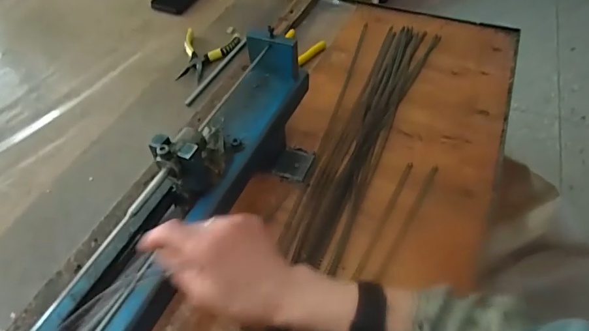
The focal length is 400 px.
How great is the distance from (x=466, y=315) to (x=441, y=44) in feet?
1.860

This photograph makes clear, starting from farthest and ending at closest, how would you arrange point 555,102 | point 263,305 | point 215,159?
1. point 555,102
2. point 215,159
3. point 263,305

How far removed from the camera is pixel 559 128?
1512mm

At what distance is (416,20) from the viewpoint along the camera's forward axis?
800 millimetres

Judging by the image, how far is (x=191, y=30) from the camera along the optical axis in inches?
30.98

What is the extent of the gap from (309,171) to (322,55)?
0.269 metres

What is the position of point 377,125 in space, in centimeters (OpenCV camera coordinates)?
(12.8, -6.2, 61.3)

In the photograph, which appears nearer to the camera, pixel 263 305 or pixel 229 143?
pixel 263 305

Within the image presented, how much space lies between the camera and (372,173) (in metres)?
0.555

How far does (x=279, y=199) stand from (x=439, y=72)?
37.8cm

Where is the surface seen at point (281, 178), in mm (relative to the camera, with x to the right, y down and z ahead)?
(-18, 19, 555)

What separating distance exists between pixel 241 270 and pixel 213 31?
60.2 cm

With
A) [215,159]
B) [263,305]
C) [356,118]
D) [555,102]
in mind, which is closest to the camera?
[263,305]

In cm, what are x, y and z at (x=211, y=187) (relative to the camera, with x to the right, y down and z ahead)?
(-9.4, 2.6, 45.2)

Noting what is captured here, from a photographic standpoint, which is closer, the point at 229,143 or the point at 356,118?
the point at 229,143

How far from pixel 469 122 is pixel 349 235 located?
0.288 m

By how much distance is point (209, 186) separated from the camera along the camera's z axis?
45.0cm

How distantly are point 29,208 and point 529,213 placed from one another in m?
0.763

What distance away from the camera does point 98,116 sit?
664mm

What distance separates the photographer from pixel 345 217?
0.508 meters

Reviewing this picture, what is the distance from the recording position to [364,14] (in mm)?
823

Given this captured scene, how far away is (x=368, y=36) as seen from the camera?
0.751 m

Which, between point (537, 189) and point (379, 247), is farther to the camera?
point (537, 189)
